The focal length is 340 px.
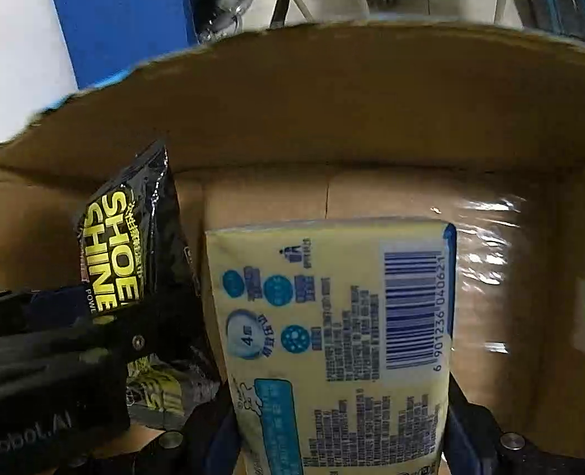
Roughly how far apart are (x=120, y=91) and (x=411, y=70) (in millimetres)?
96

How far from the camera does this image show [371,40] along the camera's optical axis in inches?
2.90

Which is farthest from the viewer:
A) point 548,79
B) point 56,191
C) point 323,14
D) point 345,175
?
point 323,14

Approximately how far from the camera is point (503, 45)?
61 millimetres

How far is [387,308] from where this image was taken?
7.6 centimetres

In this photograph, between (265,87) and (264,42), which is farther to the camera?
(265,87)

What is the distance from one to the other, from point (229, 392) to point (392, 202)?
0.116 m

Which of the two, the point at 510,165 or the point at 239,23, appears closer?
the point at 510,165

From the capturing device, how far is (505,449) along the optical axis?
57 mm

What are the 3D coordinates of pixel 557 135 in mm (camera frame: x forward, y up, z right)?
(92, 41, 93)

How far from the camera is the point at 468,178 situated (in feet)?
0.492

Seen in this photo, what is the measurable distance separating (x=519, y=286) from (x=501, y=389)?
0.175 feet

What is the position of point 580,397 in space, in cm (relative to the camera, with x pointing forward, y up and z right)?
(8.6, -5.9, 11.1)

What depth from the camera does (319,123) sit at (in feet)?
0.428

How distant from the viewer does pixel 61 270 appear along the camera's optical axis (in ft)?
0.715

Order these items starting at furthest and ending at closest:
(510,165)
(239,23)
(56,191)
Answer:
1. (239,23)
2. (56,191)
3. (510,165)

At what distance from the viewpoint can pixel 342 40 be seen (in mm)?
76

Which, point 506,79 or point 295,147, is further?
point 295,147

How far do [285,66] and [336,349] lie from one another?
0.261 feet

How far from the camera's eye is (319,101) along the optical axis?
0.367 feet

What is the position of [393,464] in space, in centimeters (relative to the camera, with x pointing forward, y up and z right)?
(7.9, -6.5, 2.8)

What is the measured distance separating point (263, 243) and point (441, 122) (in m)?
0.080
